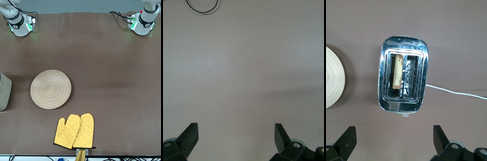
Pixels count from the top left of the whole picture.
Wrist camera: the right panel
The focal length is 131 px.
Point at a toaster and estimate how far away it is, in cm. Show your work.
Position in the image: (403, 78)
Edge pixels: (400, 113), (405, 36)
Apparent span = √((405 − 400)² + (113 − 36)²) = 77 px
Real span ≈ 24.6 cm
Distance from the camera = focal length × real span / apparent span = 131 × 24.6 / 77 = 41.9 cm
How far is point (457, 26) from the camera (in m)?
0.572
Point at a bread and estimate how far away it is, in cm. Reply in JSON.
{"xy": [397, 71], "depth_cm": 40.1}
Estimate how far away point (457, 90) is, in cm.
61.3
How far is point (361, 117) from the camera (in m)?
0.620
